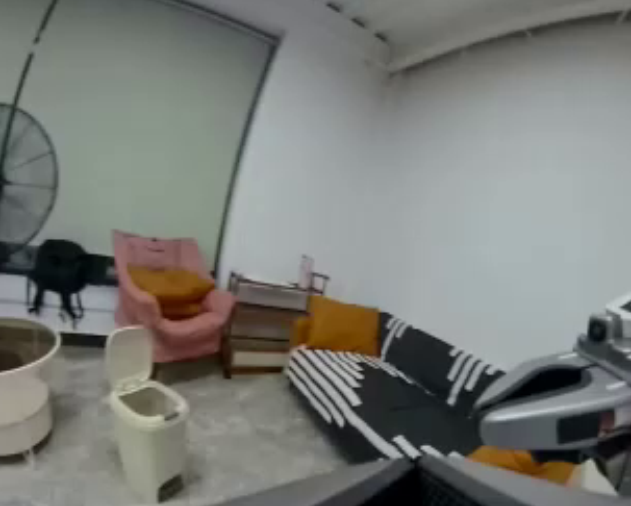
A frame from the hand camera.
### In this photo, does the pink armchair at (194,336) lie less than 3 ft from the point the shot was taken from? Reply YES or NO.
NO

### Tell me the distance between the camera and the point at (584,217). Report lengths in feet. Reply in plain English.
Somewhere near 3.8 ft.

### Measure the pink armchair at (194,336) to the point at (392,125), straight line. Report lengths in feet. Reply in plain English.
roughly 7.3 ft

